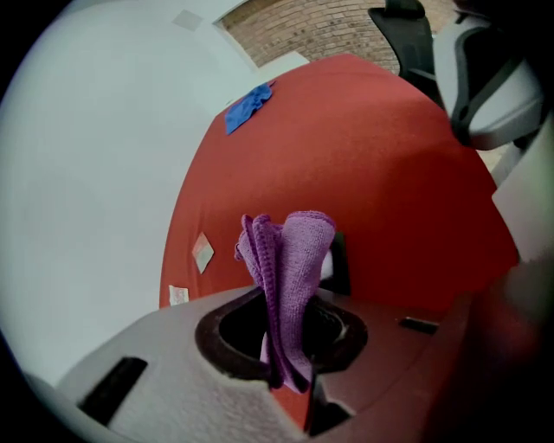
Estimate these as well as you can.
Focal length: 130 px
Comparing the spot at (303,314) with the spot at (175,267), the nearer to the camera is the spot at (303,314).
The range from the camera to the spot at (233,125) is 409 mm.
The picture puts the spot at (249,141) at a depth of 309 mm.
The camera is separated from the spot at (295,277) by 74 mm.
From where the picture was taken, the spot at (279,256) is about 84 mm away.
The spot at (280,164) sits 222 mm from the camera.
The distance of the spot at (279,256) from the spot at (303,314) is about 39 mm.
